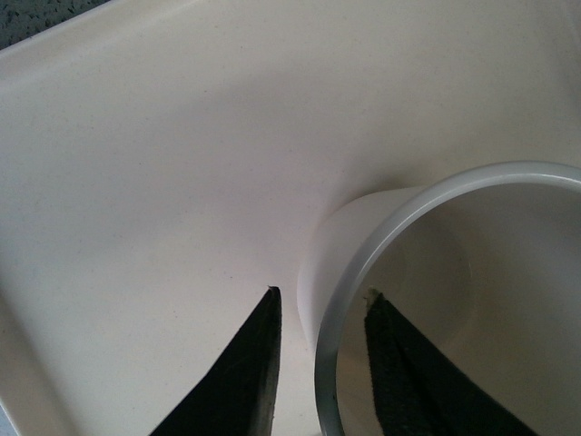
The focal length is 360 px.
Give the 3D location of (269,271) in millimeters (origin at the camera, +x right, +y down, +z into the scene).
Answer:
(-9, 21, 162)

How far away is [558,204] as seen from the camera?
0.090m

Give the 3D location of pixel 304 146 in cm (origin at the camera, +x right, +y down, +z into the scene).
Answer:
(0.7, -3.4, 16.2)

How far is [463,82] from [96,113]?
165mm

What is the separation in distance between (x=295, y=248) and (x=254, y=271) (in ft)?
0.068

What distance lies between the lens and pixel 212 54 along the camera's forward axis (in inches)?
6.24

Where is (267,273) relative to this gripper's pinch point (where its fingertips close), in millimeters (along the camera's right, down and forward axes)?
(-19, 1, 61)

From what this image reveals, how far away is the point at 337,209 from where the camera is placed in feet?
0.534

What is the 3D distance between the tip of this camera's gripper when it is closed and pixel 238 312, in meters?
0.071

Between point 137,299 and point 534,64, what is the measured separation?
0.211 m

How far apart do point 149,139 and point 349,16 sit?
10.5cm

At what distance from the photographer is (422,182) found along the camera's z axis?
166 millimetres

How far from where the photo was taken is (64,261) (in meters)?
0.158

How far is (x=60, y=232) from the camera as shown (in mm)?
157

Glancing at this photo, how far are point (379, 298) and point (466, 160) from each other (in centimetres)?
10.6

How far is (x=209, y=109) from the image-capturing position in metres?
0.159

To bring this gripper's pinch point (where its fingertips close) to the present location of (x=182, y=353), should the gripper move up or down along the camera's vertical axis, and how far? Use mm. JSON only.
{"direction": "down", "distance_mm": 37}

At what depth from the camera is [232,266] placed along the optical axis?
16.2cm

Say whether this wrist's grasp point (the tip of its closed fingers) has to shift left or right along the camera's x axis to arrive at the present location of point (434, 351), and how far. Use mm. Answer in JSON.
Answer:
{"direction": "right", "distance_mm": 22}

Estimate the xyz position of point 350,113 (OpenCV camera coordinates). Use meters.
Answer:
(0.027, -0.050, 0.163)

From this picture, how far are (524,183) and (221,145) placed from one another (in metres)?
0.117

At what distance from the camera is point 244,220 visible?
161 millimetres
